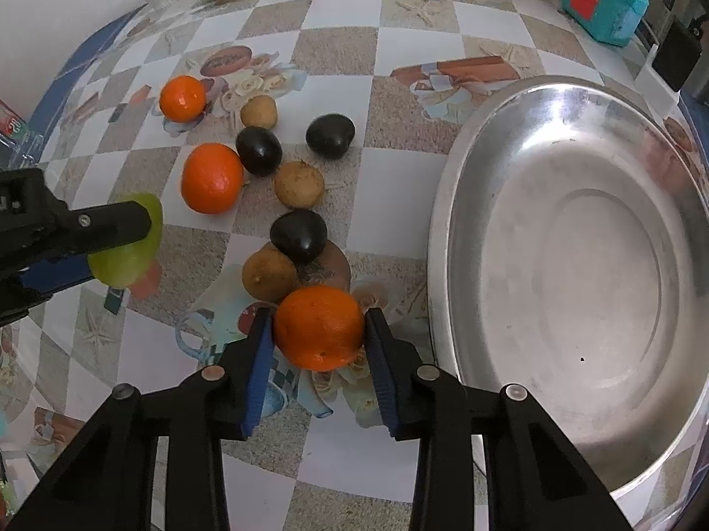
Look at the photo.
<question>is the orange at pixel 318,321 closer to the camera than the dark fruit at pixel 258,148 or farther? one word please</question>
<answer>closer</answer>
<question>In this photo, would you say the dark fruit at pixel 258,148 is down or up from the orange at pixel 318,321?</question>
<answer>up</answer>
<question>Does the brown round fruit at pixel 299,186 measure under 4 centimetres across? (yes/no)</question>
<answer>yes</answer>
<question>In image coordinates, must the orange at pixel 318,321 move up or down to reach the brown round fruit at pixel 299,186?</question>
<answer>up</answer>
